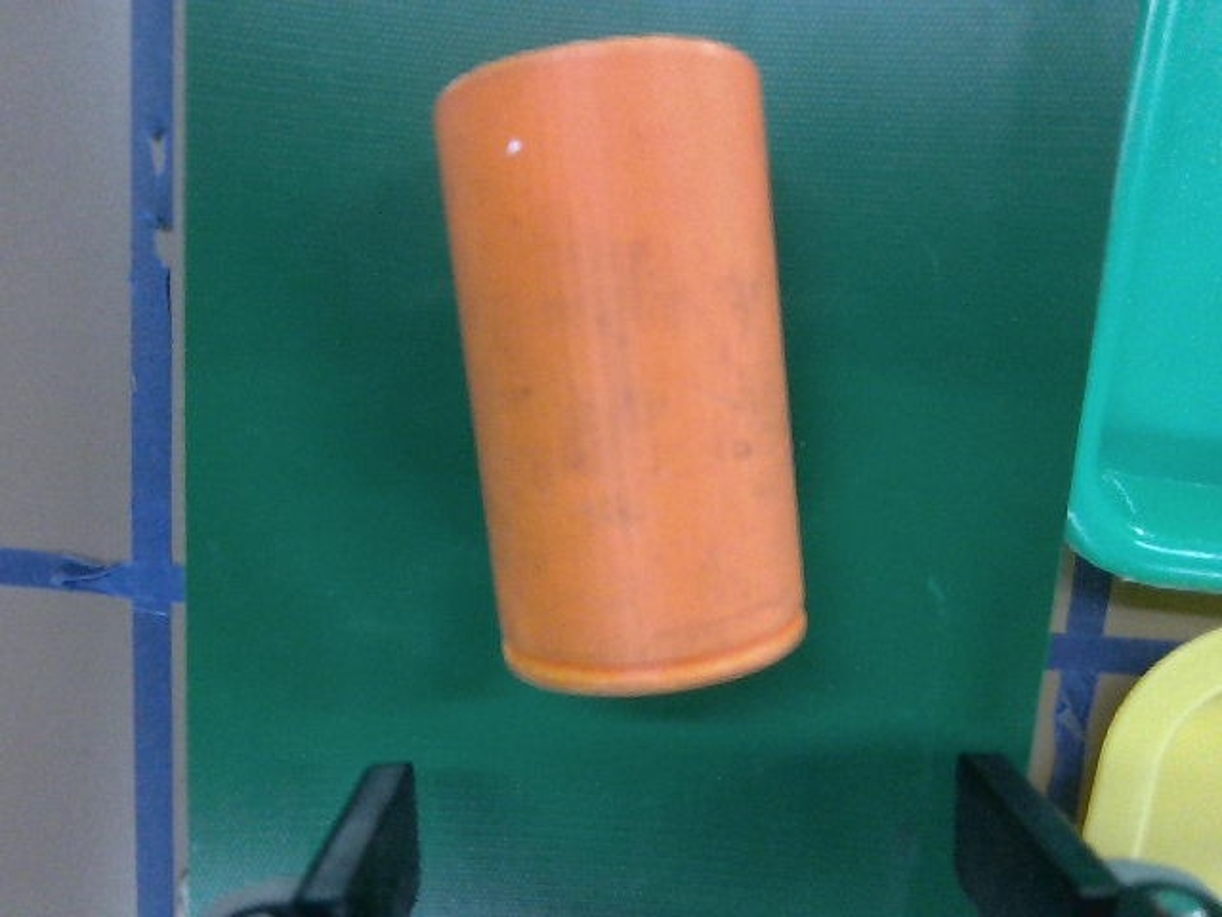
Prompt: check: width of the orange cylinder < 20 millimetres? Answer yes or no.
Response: No.

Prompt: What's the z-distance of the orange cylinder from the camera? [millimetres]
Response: 111 millimetres.

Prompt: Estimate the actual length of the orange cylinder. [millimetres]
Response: 84 millimetres.

